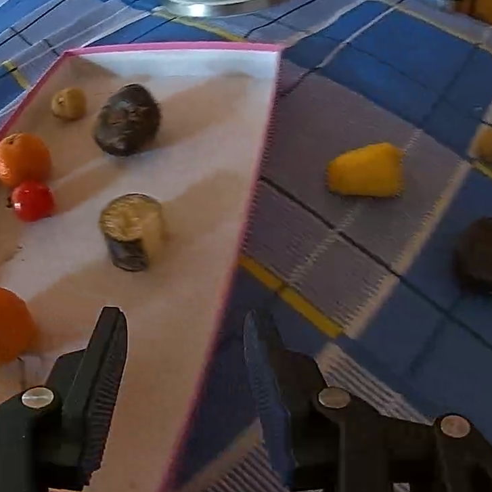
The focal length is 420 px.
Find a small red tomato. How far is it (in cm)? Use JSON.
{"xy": [33, 203], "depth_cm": 24.2}
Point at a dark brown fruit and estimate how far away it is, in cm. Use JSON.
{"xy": [127, 124], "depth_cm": 25.5}
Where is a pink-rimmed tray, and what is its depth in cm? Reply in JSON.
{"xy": [214, 93], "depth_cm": 29.8}
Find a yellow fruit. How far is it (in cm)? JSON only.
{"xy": [371, 170], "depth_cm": 20.9}
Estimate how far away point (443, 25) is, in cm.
32.0
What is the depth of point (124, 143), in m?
0.255
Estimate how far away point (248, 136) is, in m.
0.265
